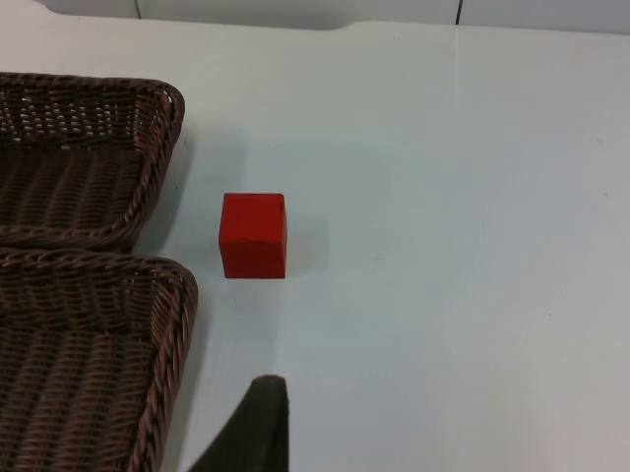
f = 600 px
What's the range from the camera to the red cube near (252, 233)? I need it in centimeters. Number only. 44.8
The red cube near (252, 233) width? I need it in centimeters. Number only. 5.0
